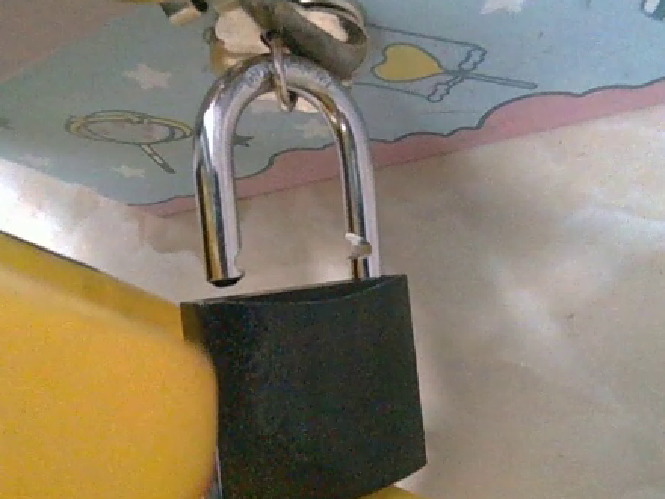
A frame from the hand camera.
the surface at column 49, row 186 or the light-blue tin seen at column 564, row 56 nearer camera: light-blue tin seen at column 564, row 56
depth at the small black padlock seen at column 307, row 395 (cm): 7.2
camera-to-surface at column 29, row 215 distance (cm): 19.4
